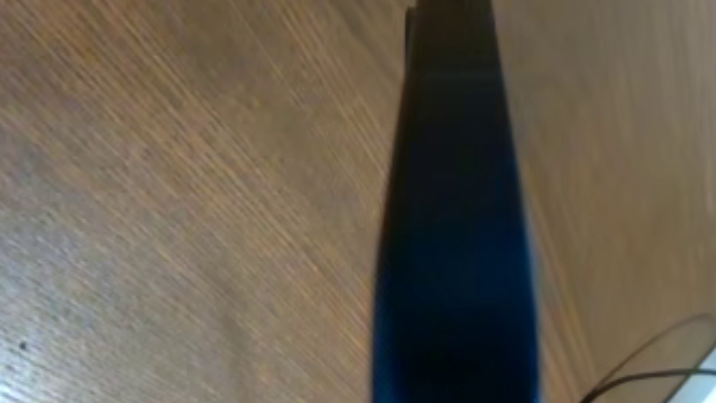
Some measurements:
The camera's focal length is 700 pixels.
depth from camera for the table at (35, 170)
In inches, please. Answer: 8
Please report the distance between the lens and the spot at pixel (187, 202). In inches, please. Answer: 10
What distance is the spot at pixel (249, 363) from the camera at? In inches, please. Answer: 11
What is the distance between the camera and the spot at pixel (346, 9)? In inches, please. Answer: 10
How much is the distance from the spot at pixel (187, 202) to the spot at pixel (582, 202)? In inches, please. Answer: 9
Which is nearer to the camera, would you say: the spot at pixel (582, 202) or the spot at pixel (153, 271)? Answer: spot at pixel (153, 271)
